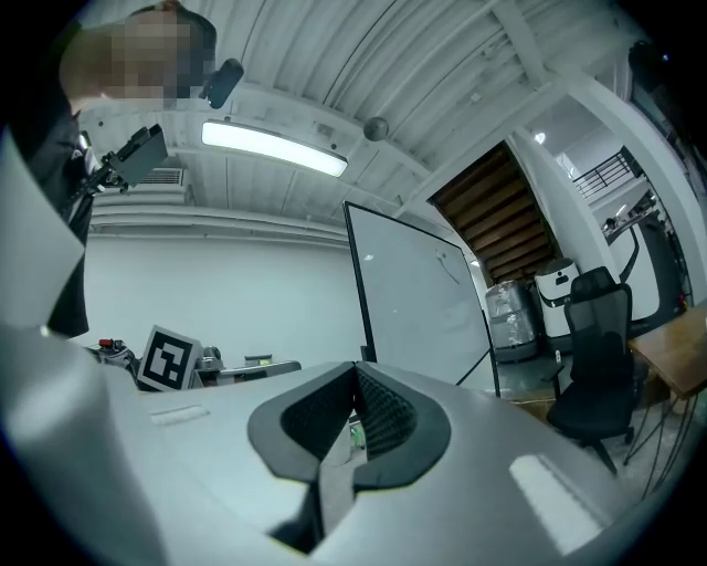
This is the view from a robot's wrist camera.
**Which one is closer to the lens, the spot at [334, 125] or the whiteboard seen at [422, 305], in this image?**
It looks like the whiteboard seen at [422, 305] is nearer.

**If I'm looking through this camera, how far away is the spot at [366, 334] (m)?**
0.501 meters or so.

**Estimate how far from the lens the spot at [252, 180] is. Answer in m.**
Looks like 1.534 meters.

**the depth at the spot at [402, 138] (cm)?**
About 136.5 centimeters from the camera.

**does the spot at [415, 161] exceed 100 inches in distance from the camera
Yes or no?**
no

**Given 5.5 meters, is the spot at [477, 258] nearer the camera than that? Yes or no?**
yes

